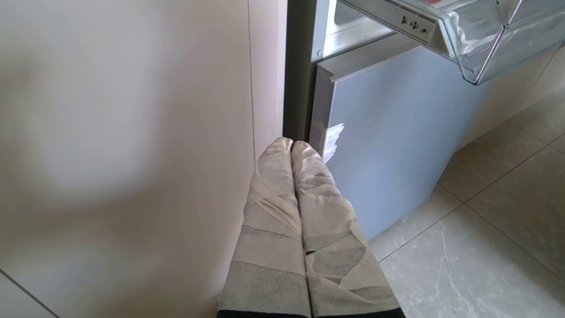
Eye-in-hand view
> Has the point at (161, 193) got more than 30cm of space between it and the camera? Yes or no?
yes
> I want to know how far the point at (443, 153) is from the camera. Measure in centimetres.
107.2cm
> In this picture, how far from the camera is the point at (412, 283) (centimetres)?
113.1cm
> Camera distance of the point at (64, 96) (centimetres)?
38.4cm
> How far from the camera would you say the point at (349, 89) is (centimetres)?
58.2cm
